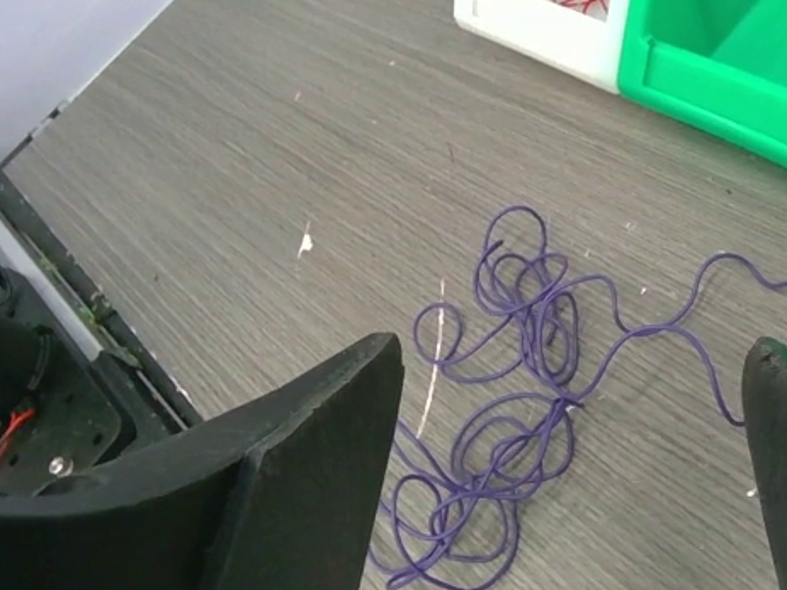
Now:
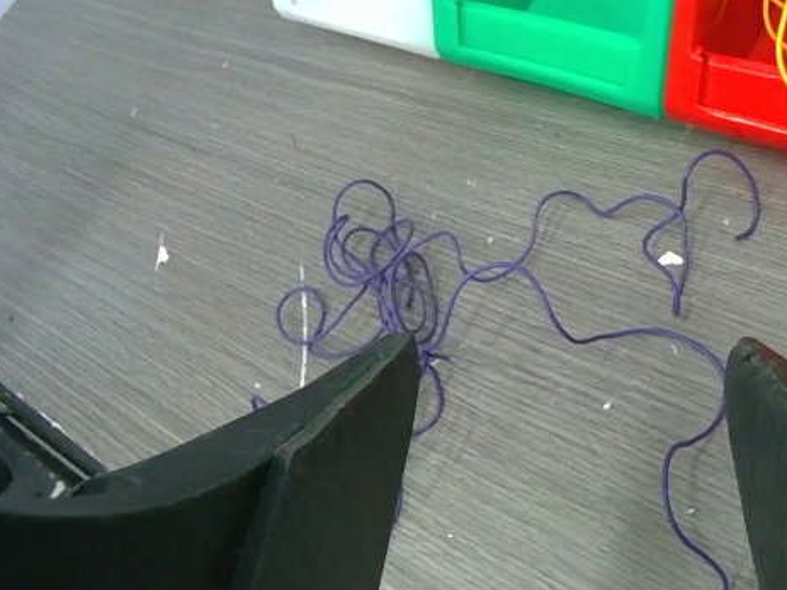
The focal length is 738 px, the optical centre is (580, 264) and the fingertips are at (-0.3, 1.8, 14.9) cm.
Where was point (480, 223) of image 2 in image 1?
[634, 271]
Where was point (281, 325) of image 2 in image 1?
[416, 338]
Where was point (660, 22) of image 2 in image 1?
out of view
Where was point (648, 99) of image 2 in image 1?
out of view
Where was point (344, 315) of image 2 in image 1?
[485, 342]
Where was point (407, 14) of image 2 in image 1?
[592, 45]
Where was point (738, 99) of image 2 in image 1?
out of view
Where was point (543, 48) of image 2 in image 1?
[732, 102]
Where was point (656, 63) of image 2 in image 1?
out of view
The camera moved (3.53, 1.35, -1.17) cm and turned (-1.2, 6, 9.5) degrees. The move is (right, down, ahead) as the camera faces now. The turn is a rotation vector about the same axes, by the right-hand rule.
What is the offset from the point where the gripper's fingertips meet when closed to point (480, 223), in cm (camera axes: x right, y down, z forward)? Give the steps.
Same point in image 1: (634, 271)
Lens distortion: small
With the camera's turn undone = (634, 271) rotated by (1.2, -6, -9.5) degrees = (556, 253)
Disparity in x = 556 - 480 = 76 px
Pixels from centre = 556 - 580 = -24 px
Depth = (focal length × move right - pixels from centre × move ahead) / disparity = (738 × 3.53 - (-24) × (-1.17)) / 76 = (2605.14 - 28.08) / 76 = 2577.06 / 76 = 33.9 cm
Right of the camera = (x - centre x) × depth / focal length = (480 - 580) × 33.9 / 738 = -4.6 cm
Down from the camera = (y - centre y) × depth / focal length = (223 - 264) × 33.9 / 738 = -1.9 cm
Offset = (right, down, depth) - fingertips = (-4.6, -1.9, 33.9) - (-0.3, 1.8, 14.9) = (-4.3, -3.7, 19.0) cm
Between the fingers? no
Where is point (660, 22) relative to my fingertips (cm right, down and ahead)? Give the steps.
Same point in image 1: out of view, so can't triangulate
Depth by eye ≈ 27.4 cm
Right of the camera = (x - centre x) × depth / focal length = (660 - 580) × 27.4 / 738 = 3.0 cm
Down from the camera = (y - centre y) × depth / focal length = (22 - 264) × 27.4 / 738 = -9.0 cm
Offset = (right, down, depth) - fingertips = (3.0, -9.0, 27.4) - (-0.3, 1.8, 14.9) = (3.3, -10.8, 12.5) cm
Between the fingers? no
